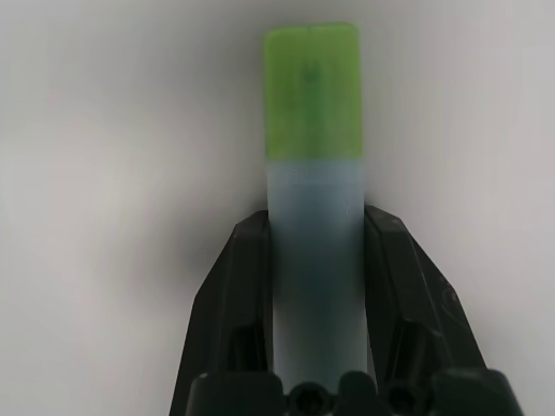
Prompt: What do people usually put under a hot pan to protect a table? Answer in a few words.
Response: A trivet or heatproof mat

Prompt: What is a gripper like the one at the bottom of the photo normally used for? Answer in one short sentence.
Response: It is used for picking up and moving things.

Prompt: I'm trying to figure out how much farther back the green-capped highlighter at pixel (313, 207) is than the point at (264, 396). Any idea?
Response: I'd say 1.8 inches.

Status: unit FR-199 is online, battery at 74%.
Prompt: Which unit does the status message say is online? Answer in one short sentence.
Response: The unit that is online is FR-199.

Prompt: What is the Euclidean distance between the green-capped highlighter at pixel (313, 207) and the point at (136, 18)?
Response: I'd say 3.0 inches.

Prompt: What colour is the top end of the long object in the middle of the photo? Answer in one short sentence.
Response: The top end is bright green.

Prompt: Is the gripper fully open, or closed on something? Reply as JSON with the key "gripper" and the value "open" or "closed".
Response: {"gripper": "closed"}

